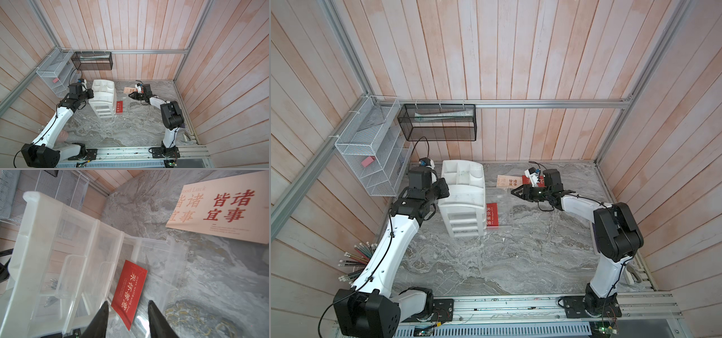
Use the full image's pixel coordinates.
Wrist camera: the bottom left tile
**Are the gripper fingertips closer than 34 centimeters to the red postcard at column 129, row 293?
A) No
B) Yes**
B)

**What 3D move, in the hand's own frame, puts the fingertips on the beige postcard at column 227, row 209?
A) right by 15.1 centimeters, down by 7.9 centimeters, forward by 9.7 centimeters
B) left by 15.1 centimeters, down by 7.9 centimeters, forward by 9.7 centimeters
C) right by 15.1 centimeters, up by 7.9 centimeters, forward by 9.7 centimeters
D) left by 15.1 centimeters, up by 7.9 centimeters, forward by 9.7 centimeters**
C)

